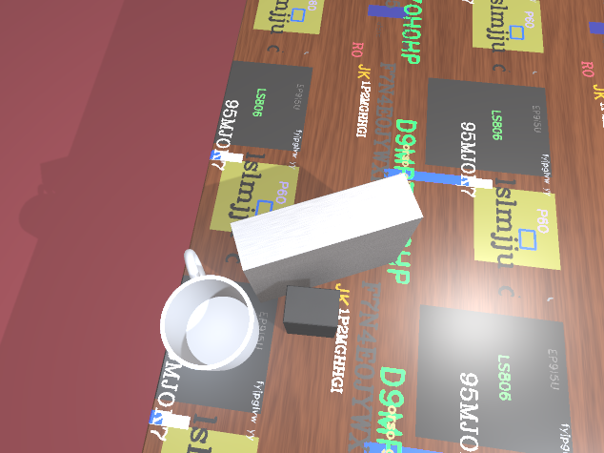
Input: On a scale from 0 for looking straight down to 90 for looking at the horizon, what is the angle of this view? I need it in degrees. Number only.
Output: 21
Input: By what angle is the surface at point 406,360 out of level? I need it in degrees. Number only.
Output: 0
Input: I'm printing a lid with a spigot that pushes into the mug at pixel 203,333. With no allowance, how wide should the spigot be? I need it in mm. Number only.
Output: 78
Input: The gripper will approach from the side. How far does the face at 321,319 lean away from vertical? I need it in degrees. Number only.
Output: 90
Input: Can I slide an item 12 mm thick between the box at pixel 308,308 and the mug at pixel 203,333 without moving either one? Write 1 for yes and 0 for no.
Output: 1
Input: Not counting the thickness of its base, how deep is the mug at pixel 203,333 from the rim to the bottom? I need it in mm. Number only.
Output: 64
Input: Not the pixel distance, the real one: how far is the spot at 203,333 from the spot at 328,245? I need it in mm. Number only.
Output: 185
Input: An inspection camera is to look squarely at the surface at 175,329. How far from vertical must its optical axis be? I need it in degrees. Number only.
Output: 88
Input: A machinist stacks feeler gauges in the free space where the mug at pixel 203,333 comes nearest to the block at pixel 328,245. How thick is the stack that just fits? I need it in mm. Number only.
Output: 8
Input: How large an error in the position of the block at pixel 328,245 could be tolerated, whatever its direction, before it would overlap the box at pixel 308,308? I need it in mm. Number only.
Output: 9
